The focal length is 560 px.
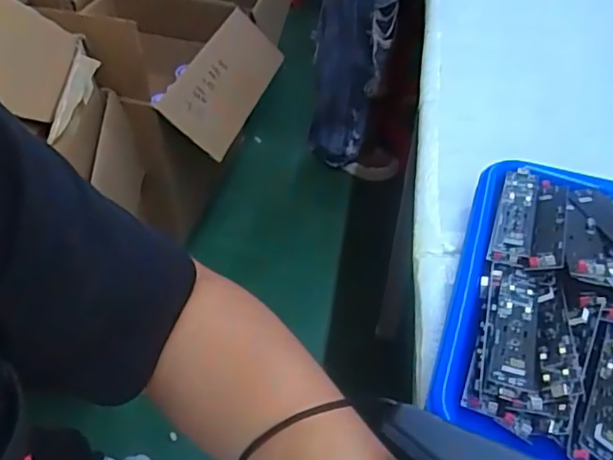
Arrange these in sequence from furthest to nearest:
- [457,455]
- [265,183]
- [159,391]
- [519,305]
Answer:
[265,183] > [519,305] > [159,391] > [457,455]

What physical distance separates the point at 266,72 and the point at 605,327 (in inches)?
44.63

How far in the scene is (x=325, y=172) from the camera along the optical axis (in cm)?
166.9

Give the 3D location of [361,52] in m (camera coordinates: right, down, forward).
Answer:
(0.129, -0.417, 1.319)

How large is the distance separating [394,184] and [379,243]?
8.17 inches

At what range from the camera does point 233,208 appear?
1851mm

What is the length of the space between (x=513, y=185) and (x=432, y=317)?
0.124 metres

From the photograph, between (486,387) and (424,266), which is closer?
(486,387)

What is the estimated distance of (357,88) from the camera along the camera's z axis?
1419 millimetres

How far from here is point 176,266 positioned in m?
0.323

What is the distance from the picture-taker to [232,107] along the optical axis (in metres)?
1.261

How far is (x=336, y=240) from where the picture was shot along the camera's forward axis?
69.27 inches

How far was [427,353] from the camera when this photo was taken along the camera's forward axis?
375 millimetres

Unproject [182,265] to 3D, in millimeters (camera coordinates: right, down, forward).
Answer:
(-73, 21, 328)

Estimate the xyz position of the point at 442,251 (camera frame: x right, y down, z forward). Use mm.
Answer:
(106, 17, 440)

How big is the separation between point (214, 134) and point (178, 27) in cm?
45.0

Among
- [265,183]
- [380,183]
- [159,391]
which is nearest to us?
[159,391]

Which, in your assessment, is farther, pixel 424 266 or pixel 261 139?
pixel 261 139

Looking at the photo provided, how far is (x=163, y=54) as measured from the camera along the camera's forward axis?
152.4 cm

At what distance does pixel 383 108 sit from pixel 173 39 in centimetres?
62.6

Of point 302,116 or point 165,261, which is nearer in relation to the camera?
point 165,261

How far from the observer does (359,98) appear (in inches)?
57.70
